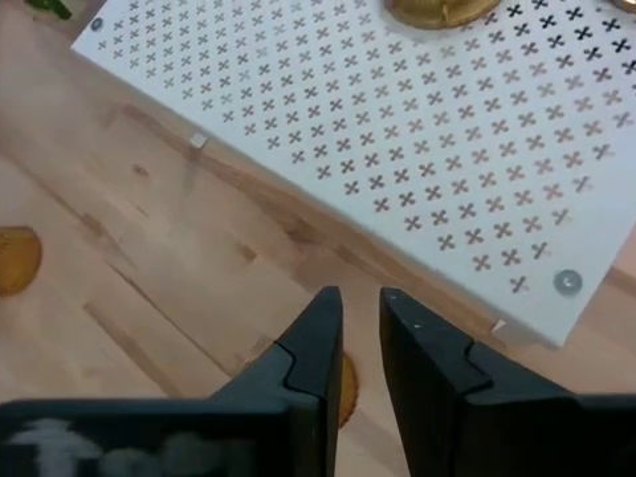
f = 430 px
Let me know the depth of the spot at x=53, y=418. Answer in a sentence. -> The spot at x=53, y=418 lies at roughly 0.03 m from the camera.
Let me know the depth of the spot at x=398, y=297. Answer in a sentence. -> The spot at x=398, y=297 lies at roughly 0.10 m from the camera.
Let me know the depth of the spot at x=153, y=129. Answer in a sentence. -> The spot at x=153, y=129 lies at roughly 0.43 m from the camera.
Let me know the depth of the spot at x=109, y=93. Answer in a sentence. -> The spot at x=109, y=93 lies at roughly 0.46 m from the camera.
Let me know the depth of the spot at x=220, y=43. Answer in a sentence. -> The spot at x=220, y=43 lies at roughly 0.24 m from the camera.
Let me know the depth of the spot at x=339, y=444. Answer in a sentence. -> The spot at x=339, y=444 lies at roughly 0.30 m from the camera.
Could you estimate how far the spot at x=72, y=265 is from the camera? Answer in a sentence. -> The camera sees the spot at x=72, y=265 at a depth of 0.41 m.
